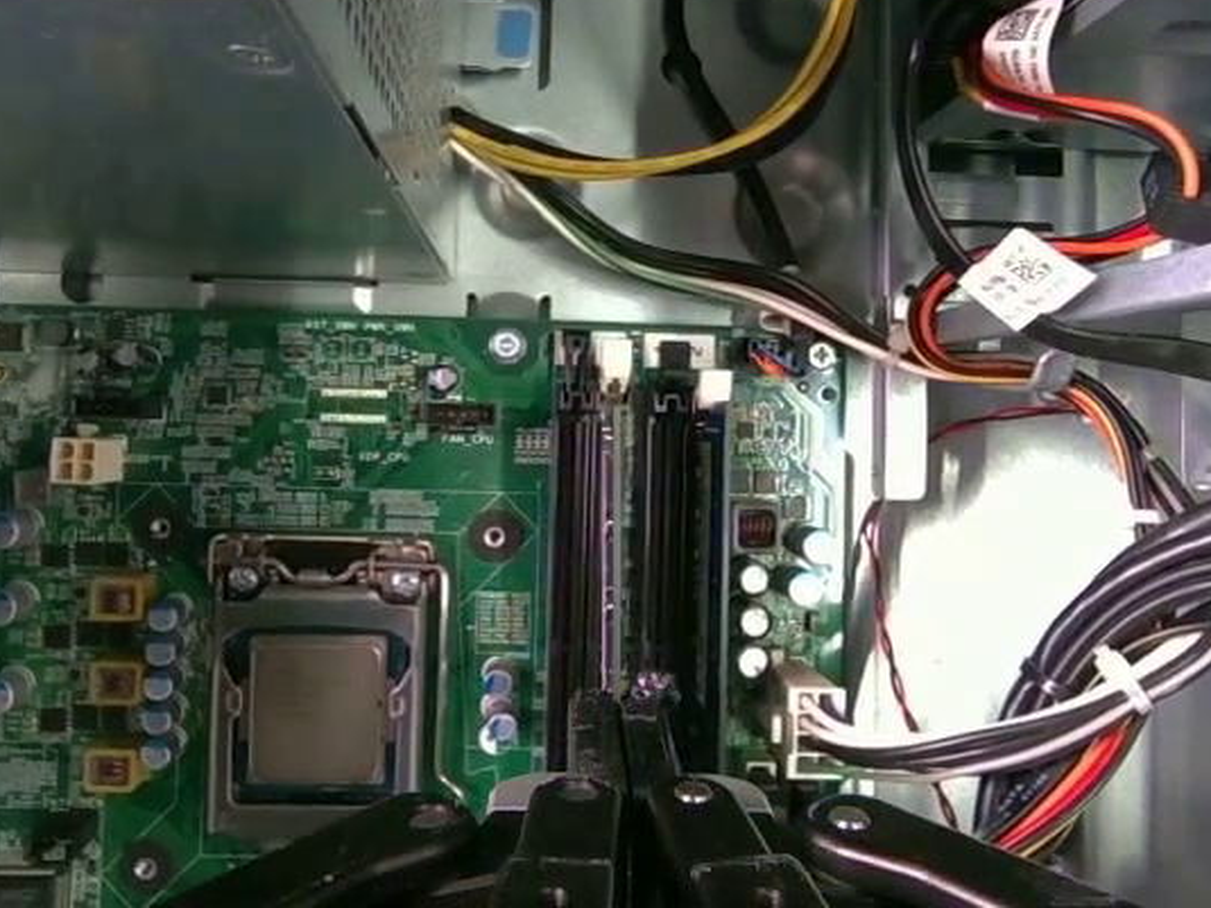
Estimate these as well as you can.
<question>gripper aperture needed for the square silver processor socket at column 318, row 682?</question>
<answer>around 3.1 cm</answer>
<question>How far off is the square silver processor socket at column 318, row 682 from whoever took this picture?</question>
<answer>around 19.6 cm</answer>
